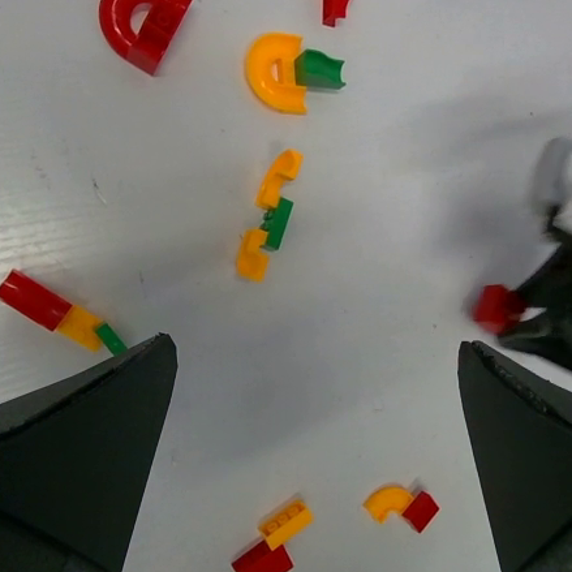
**Question:** From the jaws, how far left or right is the red arch located at (145, 20)? Give it in cm. Reply in plain English.
**Answer:** 10 cm to the left, approximately.

**Question:** Question for the scene: gripper goes 34 cm ahead in its facing direction — is the red arch located at (145, 20) still beyond it?
**Answer:** no

